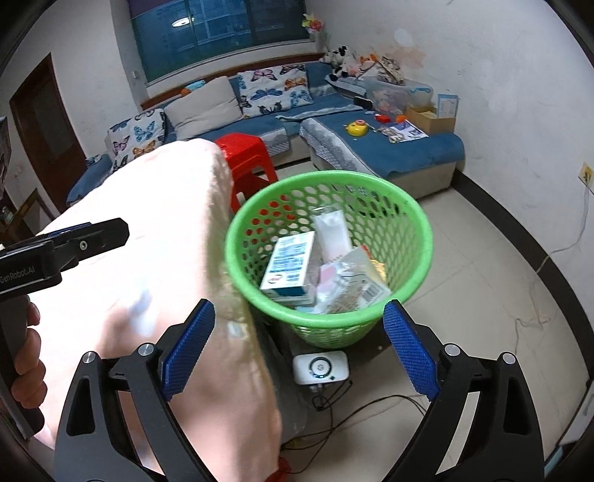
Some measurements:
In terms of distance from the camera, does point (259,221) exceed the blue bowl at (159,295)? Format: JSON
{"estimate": null}

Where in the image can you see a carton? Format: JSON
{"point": [291, 264]}

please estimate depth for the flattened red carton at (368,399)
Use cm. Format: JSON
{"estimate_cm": null}

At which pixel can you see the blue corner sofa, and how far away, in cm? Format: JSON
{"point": [408, 148], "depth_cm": 96.8}

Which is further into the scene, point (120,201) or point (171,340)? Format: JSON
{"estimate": "point (120,201)"}

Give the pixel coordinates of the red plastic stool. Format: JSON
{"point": [247, 155]}

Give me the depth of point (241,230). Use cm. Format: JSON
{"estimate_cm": 31.3}

